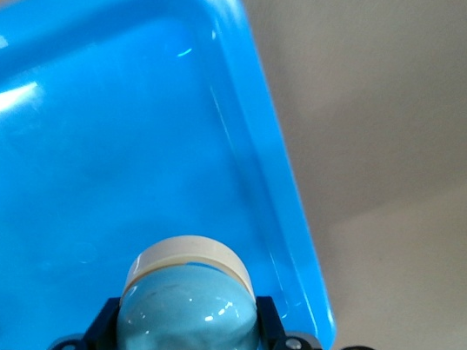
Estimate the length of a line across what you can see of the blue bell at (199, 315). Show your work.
Real span ≈ 5.3 cm
Edges: (118, 315), (256, 315)
Apparent span = 256 - 118 = 138 px
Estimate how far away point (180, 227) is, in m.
0.213
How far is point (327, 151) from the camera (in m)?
0.200
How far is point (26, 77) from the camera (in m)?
0.174
